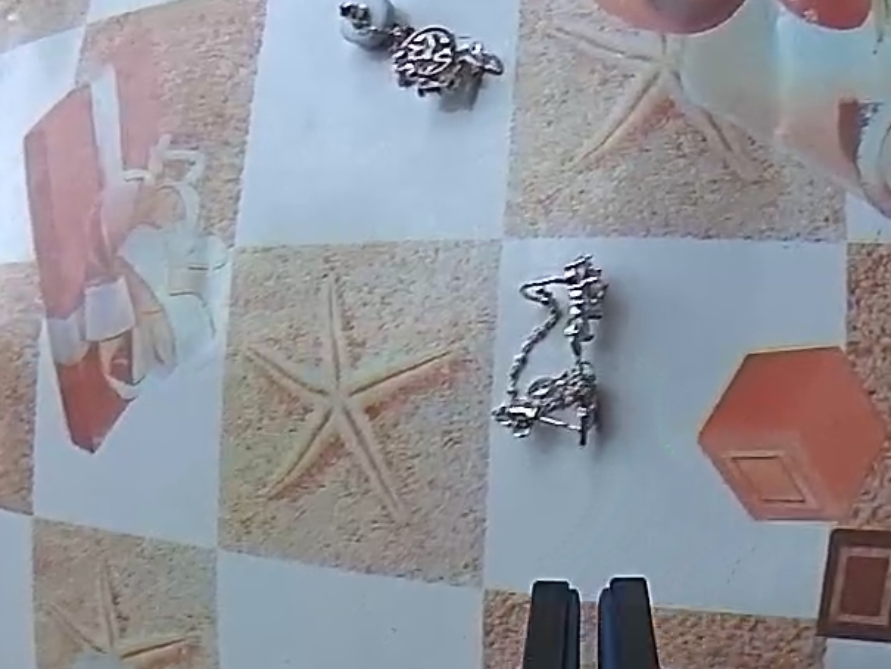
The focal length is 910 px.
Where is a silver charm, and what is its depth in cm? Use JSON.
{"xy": [566, 397], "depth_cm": 16.5}
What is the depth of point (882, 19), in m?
0.154
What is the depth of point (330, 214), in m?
0.182
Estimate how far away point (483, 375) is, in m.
0.171
